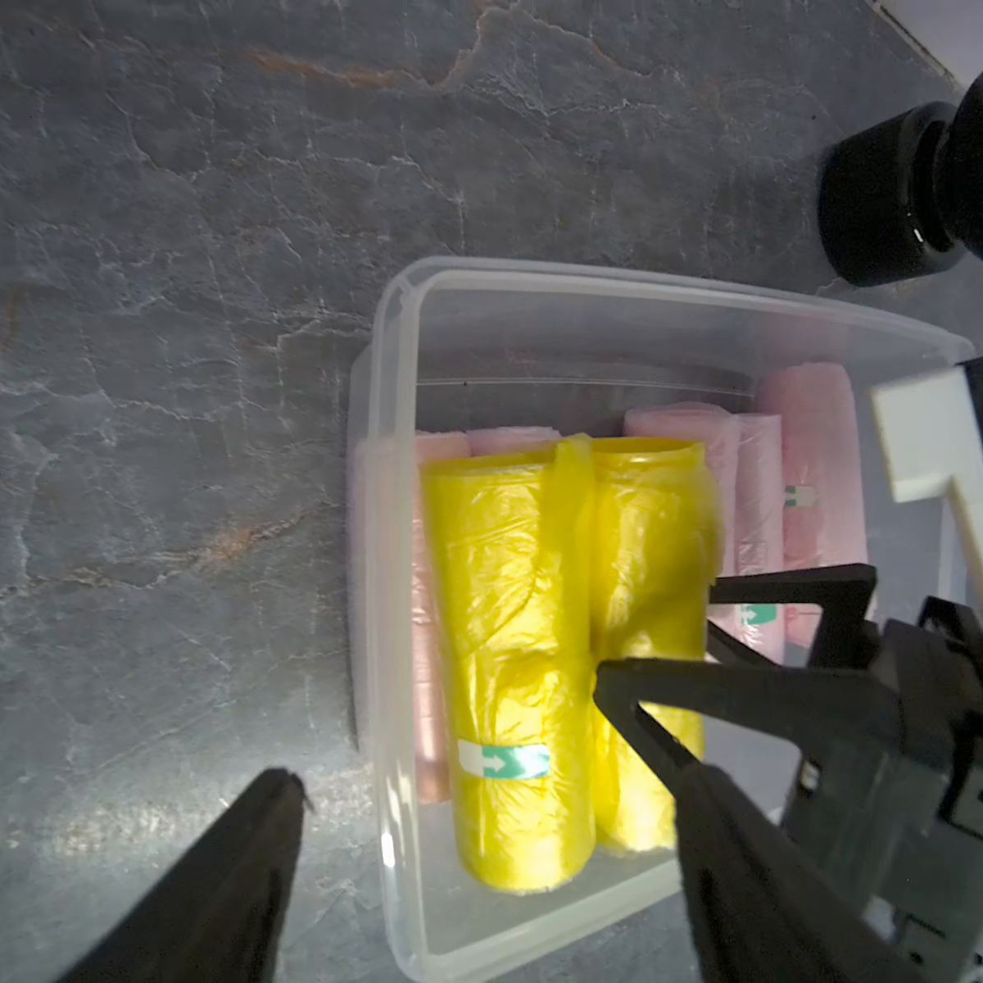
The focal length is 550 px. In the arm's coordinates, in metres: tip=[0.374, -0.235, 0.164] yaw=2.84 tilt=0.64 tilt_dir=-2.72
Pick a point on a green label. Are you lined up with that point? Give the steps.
Green label: at (491, 763)
Where the gripper would land if lowered straight down: (303, 596)
Error right in the image: about 0.036 m
Error up in the image: about -0.033 m
Image right, in the arm's axes = (cos(yaw), sin(yaw)) = (cos(2.84), sin(2.84)) = (-0.955, 0.297)
Image up, in the arm's axes = (-sin(yaw), cos(yaw)) = (-0.297, -0.955)
Move = error right * image right + error up * image up = 0.036 * (-0.955, 0.297) + (-0.033) * (-0.297, -0.955) = (-0.025, 0.042) m
Goal = tip + move = (0.374, -0.235) + (-0.025, 0.042) = (0.349, -0.193) m
Distance to move = sqrt((-0.025)^2 + 0.042^2) = 0.049 m
Lined up (within 0.02 m)? 0.049 >= 0.02, so no
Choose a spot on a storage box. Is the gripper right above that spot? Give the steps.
Storage box: at (497, 360)
Where the gripper would land if lowered straight down: (303, 596)
Error right in the image: about 0.088 m
Error up in the image: about 0.093 m
Image right, in the arm's axes = (cos(yaw), sin(yaw)) = (cos(2.84), sin(2.84)) = (-0.955, 0.297)
Image up, in the arm's axes = (-sin(yaw), cos(yaw)) = (-0.297, -0.955)
Move = error right * image right + error up * image up = 0.088 * (-0.955, 0.297) + 0.093 * (-0.297, -0.955) = (-0.112, -0.063) m
Goal = tip + move = (0.374, -0.235) + (-0.112, -0.063) = (0.262, -0.298) m
Distance to move = sqrt((-0.112)^2 + (-0.063)^2) = 0.129 m
Lined up (within 0.02 m)? 0.129 >= 0.02, so no
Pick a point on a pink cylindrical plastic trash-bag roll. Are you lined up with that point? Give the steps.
Pink cylindrical plastic trash-bag roll: at (808, 394)
Where the gripper would land if lowered straight down: (303, 596)
Error right in the image: about 0.252 m
Error up in the image: about 0.081 m
Image right, in the arm's axes = (cos(yaw), sin(yaw)) = (cos(2.84), sin(2.84)) = (-0.955, 0.297)
Image up, in the arm's axes = (-sin(yaw), cos(yaw)) = (-0.297, -0.955)
Move = error right * image right + error up * image up = 0.252 * (-0.955, 0.297) + 0.081 * (-0.297, -0.955) = (-0.265, -0.003) m
Goal = tip + move = (0.374, -0.235) + (-0.265, -0.003) = (0.109, -0.238) m
Distance to move = sqrt((-0.265)^2 + (-0.003)^2) = 0.265 m
Lined up (within 0.02 m)? 0.265 >= 0.02, so no
